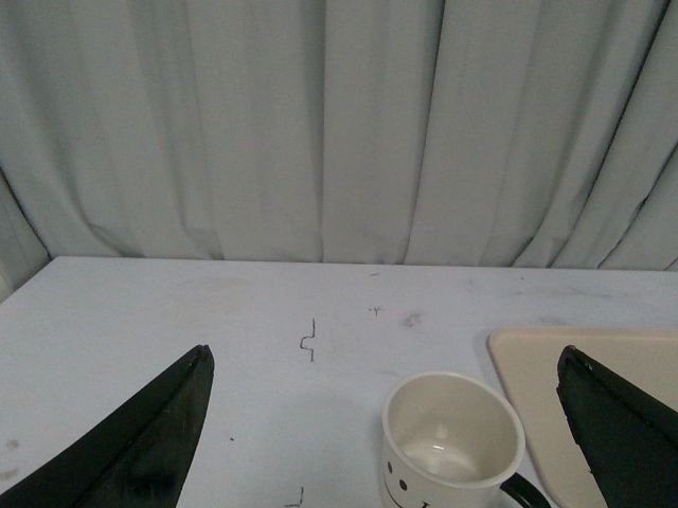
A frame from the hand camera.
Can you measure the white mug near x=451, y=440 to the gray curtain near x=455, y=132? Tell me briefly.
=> ~33.0 cm
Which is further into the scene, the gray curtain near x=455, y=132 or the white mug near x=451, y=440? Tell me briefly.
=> The gray curtain sits farther back.
